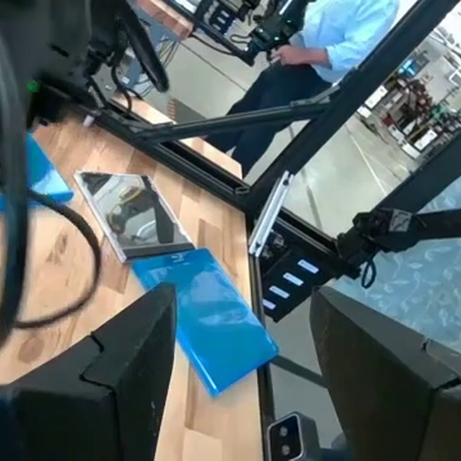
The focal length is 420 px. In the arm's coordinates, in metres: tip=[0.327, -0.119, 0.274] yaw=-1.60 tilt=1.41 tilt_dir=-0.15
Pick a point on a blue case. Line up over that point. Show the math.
Blue case: at (224, 338)
Spot straight below the gripper: below the image
Offset right in the image ≈ 0.180 m
Offset up in the image ≈ 0.282 m
Image right, in the arm's axes = (cos(yaw), sin(yaw)) = (cos(-1.60), sin(-1.60)) = (-0.029, -1.000)
Image up, in the arm's axes = (-sin(yaw), cos(yaw)) = (1.000, -0.029)
Move = offset right × image right + offset up × image up = 0.180 × (-0.029, -1.000) + 0.282 × (1.000, -0.029) = (0.277, -0.188) m
New position = tip + move = (0.327, -0.119) + (0.277, -0.188) = (0.604, -0.307) m
Distance to move = √(0.277² + (-0.188)²) = 0.335 m
Lined up already (within 0.02 m)? 0.335 ≥ 0.02, so no
